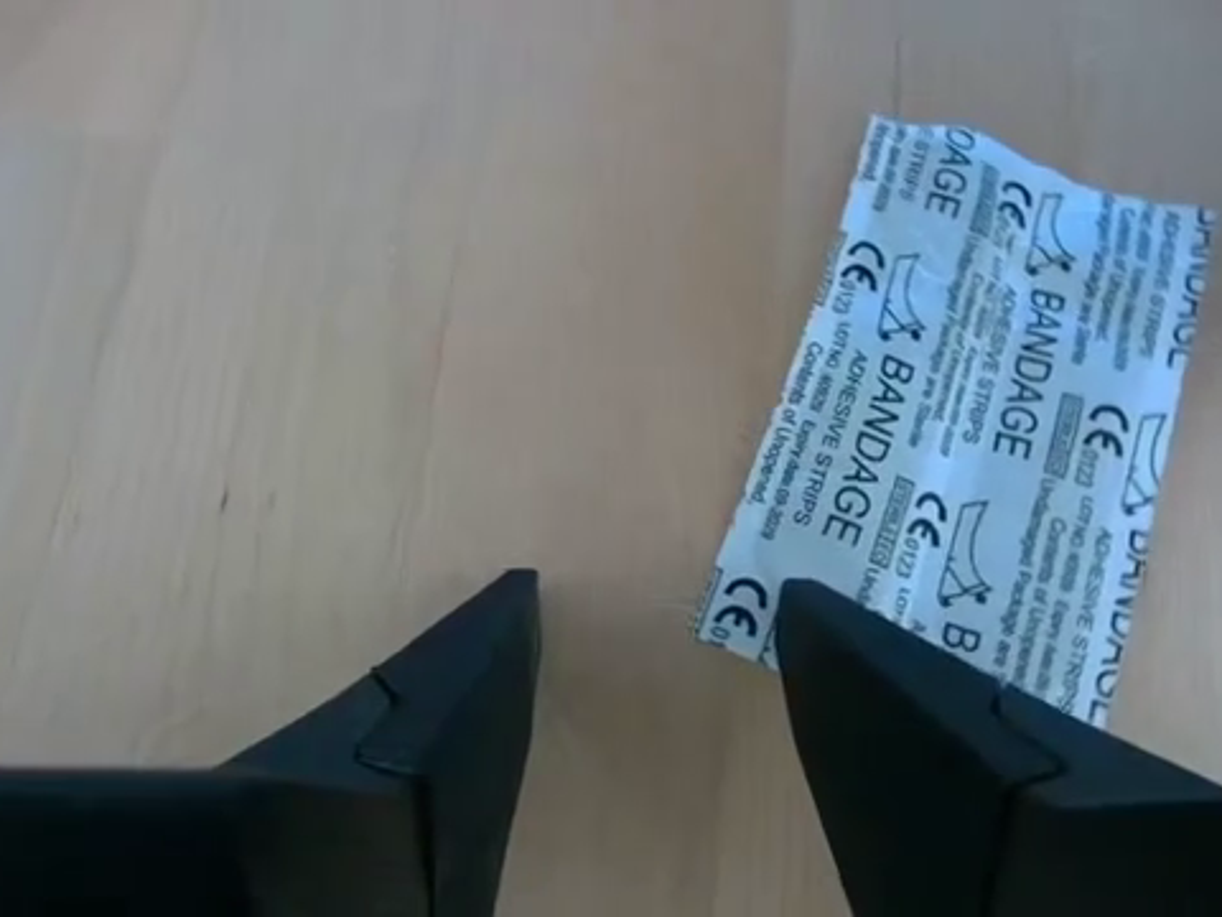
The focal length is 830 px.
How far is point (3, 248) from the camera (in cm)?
9.5
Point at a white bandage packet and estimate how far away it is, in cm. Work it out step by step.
Pixel: (955, 480)
Endpoints: (789, 373), (1159, 487)
Size in pixels = √((1159 − 789)² + (487 − 373)²) = 387 px
Physical size ≈ 4.6 cm
Distance = focal length × physical size / size in pixels = 830 × 4.6 / 387 = 9.9 cm
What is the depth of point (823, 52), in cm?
10.6
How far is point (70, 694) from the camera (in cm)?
8.6
